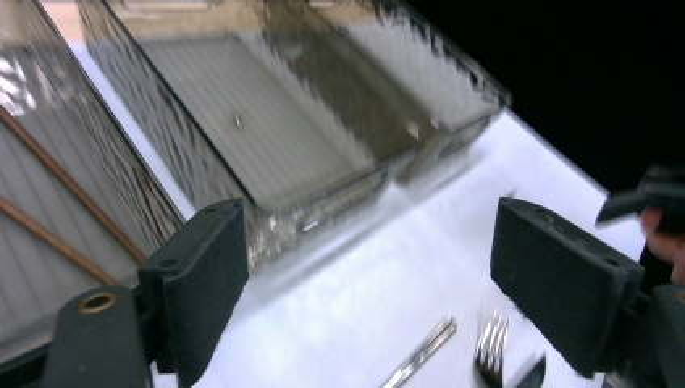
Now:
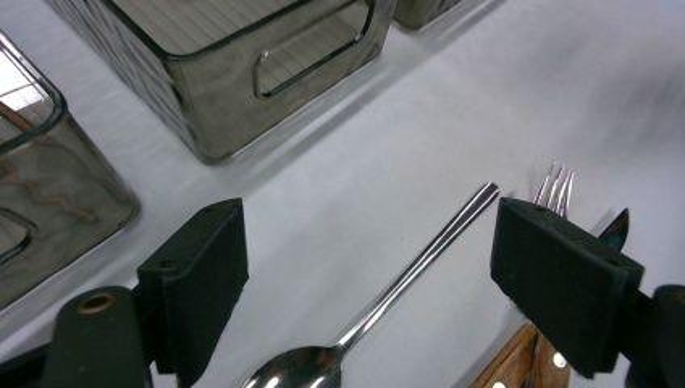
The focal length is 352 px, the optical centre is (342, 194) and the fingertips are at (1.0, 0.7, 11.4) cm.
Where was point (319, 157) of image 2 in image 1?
[326, 279]
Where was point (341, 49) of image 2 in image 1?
[357, 202]
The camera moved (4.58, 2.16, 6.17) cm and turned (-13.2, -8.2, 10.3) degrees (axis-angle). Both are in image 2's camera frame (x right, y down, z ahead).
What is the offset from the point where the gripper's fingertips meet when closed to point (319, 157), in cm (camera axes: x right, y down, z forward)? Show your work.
Same point in image 1: (326, 279)
Lens distortion: small
Corrected for the turn = (326, 279) rotated by (13.2, 8.2, -10.3) degrees = (384, 194)
Disparity in x = 384 - 319 = 65 px
Pixels from centre = 384 - 342 = 42 px
Depth = (focal length * move right - pixels from centre * move ahead) / disparity = (352 * 4.58 - 42 * 6.17) / 65 = (1612.16 - 259.14) / 65 = 1353.02 / 65 = 20.8 cm
Right of the camera = (x - centre x) * depth / focal length = (319 - 342) * 20.8 / 352 = -1.4 cm
Down from the camera = (y - centre y) * depth / focal length = (157 - 194) * 20.8 / 352 = -2.2 cm
From the fingertips = (right, down, depth) - fingertips = (-1.4, -2.2, 20.8) - (1.0, 0.7, 11.4) = (-2.4, -2.9, 9.4) cm
Would closing now pinch that exact spot? no
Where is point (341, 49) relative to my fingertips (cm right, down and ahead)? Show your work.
Same point in image 1: (357, 202)
Lens distortion: small
Corrected for the turn = (357, 202) rotated by (13.2, 8.2, -10.3) degrees = (403, 112)
Disparity in y = 112 - 49 = 63 px
Pixels from centre = 112 - 194 = -82 px
Depth = (focal length * move down - pixels from centre * move ahead) / disparity = (352 * 2.16 - (-82) * 6.17) / 63 = (760.32 - (-505.94)) / 63 = 1266.26 / 63 = 20.1 cm
Right of the camera = (x - centre x) * depth / focal length = (341 - 342) * 20.1 / 352 = -0.1 cm
Down from the camera = (y - centre y) * depth / focal length = (49 - 194) * 20.1 / 352 = -8.3 cm
From the fingertips = (right, down, depth) - fingertips = (-0.1, -8.3, 20.1) - (1.0, 0.7, 11.4) = (-1.1, -9.0, 8.7) cm
Would closing now pinch that exact spot? no
